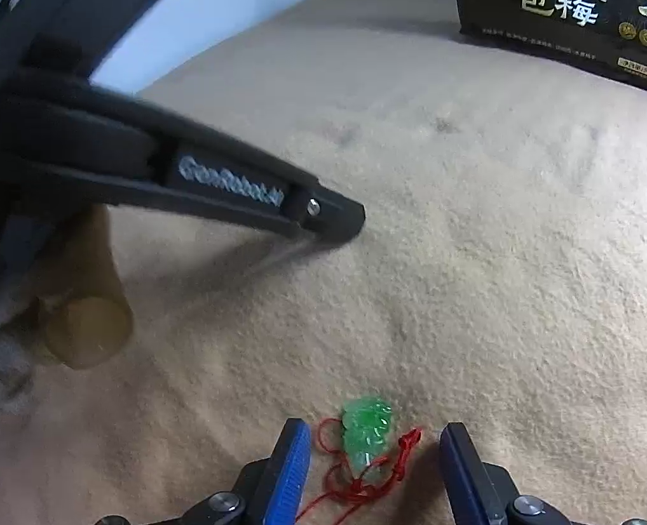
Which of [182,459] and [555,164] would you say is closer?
[182,459]

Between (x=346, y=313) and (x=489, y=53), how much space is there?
0.295m

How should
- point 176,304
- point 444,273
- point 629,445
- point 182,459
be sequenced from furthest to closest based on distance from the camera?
point 176,304
point 444,273
point 182,459
point 629,445

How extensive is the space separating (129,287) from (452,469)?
18.3 cm

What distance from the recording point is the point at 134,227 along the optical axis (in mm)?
230

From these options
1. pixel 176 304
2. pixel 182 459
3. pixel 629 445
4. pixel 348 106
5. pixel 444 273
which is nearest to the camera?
pixel 629 445

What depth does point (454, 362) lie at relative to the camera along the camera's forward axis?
0.431 feet

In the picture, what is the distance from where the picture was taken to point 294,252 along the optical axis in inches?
7.15

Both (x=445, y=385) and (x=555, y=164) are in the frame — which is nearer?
(x=445, y=385)

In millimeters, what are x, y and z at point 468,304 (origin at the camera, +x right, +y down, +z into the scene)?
(56, 15, 144)

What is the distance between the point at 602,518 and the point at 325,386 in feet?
0.363

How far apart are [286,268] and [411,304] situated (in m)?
0.059

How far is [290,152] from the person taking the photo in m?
0.237

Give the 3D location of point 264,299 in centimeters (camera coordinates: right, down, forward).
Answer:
(-2.6, 1.6, 16.9)

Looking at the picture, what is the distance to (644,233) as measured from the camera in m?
0.148

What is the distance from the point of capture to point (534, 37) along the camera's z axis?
28.3 cm

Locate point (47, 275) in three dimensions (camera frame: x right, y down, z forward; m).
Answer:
(-0.081, 0.000, 0.094)

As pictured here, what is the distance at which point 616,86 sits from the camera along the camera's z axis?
251 millimetres

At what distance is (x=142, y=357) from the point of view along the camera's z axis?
0.165 meters

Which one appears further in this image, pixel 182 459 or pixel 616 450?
pixel 182 459

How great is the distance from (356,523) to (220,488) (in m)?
0.051

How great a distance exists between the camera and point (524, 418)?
0.367ft

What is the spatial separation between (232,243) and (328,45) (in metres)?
0.273
